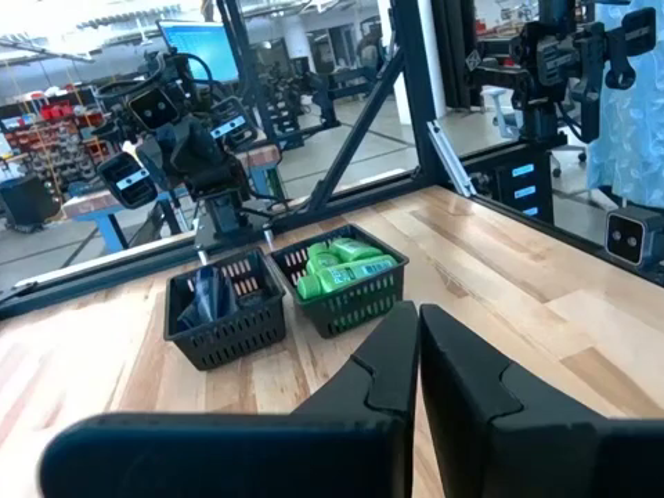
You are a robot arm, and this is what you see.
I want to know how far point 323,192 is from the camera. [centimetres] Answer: Roughly 76.8 cm.
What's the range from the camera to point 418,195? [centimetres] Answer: Maybe 76.7 cm.
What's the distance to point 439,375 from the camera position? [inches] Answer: It's roughly 3.2 in from the lens.
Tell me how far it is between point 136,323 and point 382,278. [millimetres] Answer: approx 337 mm
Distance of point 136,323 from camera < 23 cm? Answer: no
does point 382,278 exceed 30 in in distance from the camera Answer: no
